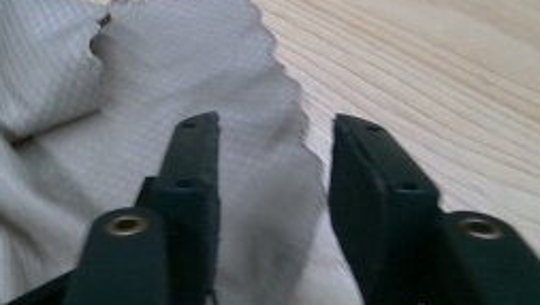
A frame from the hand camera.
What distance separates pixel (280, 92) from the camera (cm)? 16.5 centimeters
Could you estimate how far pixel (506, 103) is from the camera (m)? 0.172 meters
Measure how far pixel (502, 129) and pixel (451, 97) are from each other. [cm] 2.0 centimeters
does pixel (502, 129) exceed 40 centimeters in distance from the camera no
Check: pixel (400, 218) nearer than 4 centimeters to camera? no
